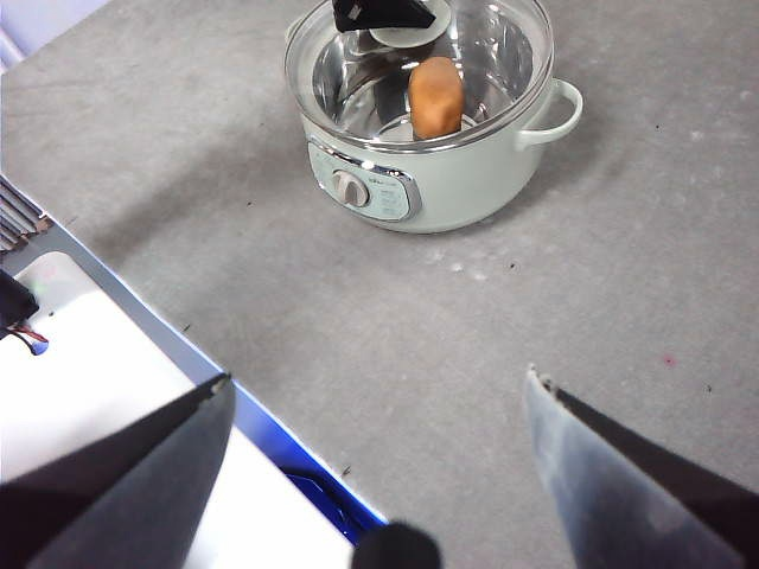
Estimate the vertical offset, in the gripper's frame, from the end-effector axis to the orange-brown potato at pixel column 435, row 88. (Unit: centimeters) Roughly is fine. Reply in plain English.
The up/down move of the end effector in its own frame that lines it up with the orange-brown potato at pixel column 435, row 88 is 6 cm up.
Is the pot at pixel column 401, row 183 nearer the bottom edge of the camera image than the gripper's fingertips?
No.
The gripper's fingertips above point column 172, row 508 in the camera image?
Yes.
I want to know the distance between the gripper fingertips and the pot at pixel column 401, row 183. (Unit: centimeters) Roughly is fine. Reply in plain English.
Straight-line range from the fingertips to the pot at pixel column 401, row 183: 34 cm.
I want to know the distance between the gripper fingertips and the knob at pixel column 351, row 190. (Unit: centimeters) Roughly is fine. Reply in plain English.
Straight-line range from the fingertips to the knob at pixel column 351, row 190: 36 cm.
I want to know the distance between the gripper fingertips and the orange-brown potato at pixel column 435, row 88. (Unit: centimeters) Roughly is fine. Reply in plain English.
Straight-line range from the fingertips to the orange-brown potato at pixel column 435, row 88: 43 cm.
